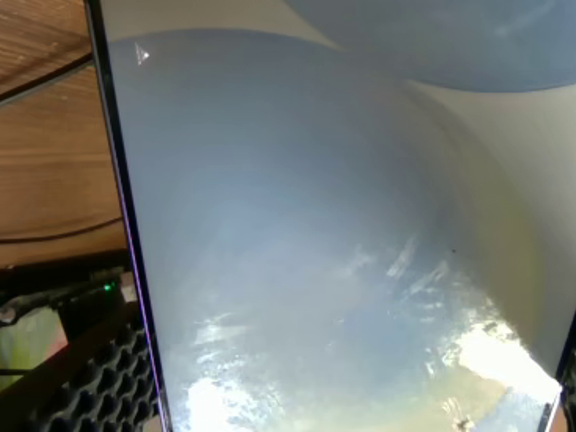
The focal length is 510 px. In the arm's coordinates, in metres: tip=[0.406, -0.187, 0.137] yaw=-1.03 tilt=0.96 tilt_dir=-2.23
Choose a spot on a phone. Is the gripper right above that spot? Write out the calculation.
Phone: at (383, 60)
Where the gripper would land: (340, 331)
Error right in the image ≈ 0.022 m
Error up in the image ≈ 0.040 m
Image right, in the arm's axes = (cos(yaw), sin(yaw)) = (cos(-1.03), sin(-1.03)) = (0.515, -0.857)
Image up, in the arm's axes = (-sin(yaw), cos(yaw)) = (0.857, 0.515)
Move = error right × image right + error up × image up = 0.022 × (0.515, -0.857) + 0.040 × (0.857, 0.515) = (0.046, 0.002) m
New position = tip + move = (0.406, -0.187) + (0.046, 0.002) = (0.452, -0.185) m
Length of the move = √(0.046² + 0.002²) = 0.046 m
Lined up (within 0.02 m)? 0.046 ≥ 0.02, so no
